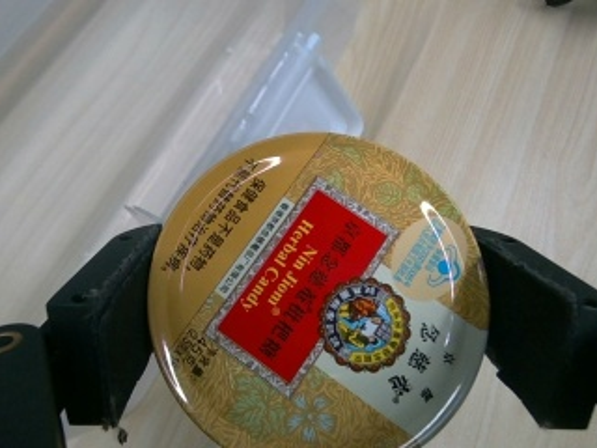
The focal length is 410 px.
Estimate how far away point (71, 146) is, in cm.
25.4
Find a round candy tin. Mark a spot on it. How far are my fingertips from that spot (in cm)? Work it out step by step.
Where the fingertips would meet: at (308, 251), depth ~ 11.4 cm
Round candy tin: at (319, 294), depth ~ 7.7 cm
Ahead = object depth - fingertip depth = 7.7 - 11.4 = -3.7 cm
Right of the fingertips ~ -0.1 cm
Down from the fingertips ~ 0.6 cm
Distance = sqrt(ahead**2 + right**2 + down**2) = sqrt((-3.7)**2 + (-0.1)**2 + 0.6**2) = 3.7 cm
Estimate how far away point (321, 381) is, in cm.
7.4
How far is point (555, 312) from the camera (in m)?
0.069
